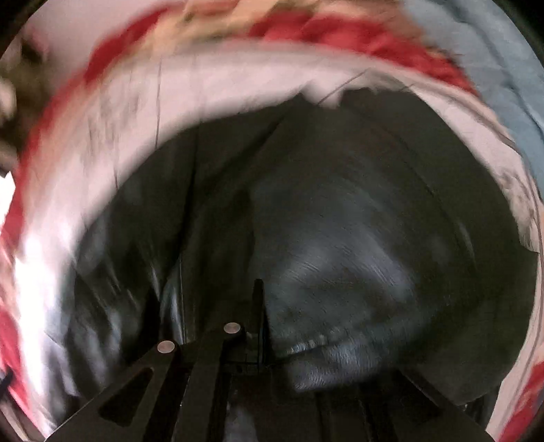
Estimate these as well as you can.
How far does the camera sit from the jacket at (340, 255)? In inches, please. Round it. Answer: 3 inches
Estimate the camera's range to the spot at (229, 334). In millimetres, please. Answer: 66 millimetres
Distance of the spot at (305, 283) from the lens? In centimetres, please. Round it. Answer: 8 centimetres
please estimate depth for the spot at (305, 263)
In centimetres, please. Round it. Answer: 9 centimetres
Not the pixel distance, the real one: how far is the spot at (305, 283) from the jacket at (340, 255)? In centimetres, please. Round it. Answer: 2 centimetres
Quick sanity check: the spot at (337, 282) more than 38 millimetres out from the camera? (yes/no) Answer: yes
